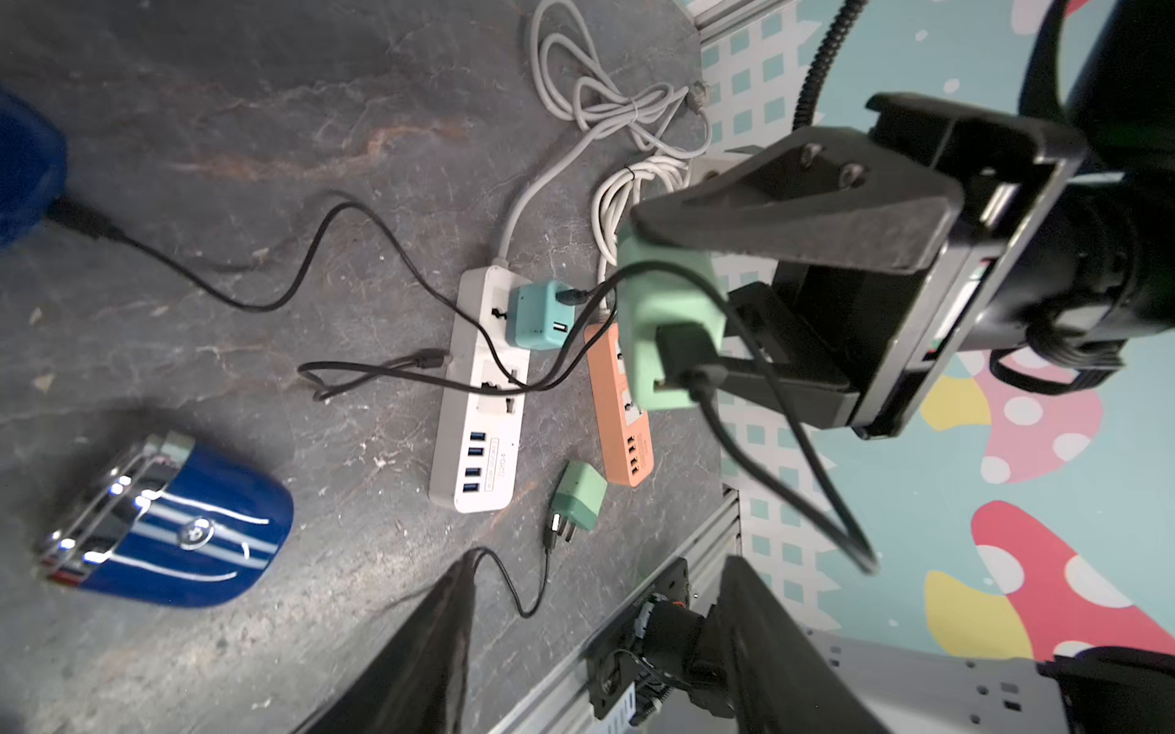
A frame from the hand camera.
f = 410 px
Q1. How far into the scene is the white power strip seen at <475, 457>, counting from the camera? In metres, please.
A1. 0.270 metres.

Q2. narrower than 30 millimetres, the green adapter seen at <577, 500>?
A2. No.

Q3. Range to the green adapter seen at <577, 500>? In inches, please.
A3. 14.0 inches.

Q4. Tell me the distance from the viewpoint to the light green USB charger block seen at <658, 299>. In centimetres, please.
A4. 11.5 centimetres.

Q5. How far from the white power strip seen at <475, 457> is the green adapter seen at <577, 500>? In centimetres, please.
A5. 12.0 centimetres.

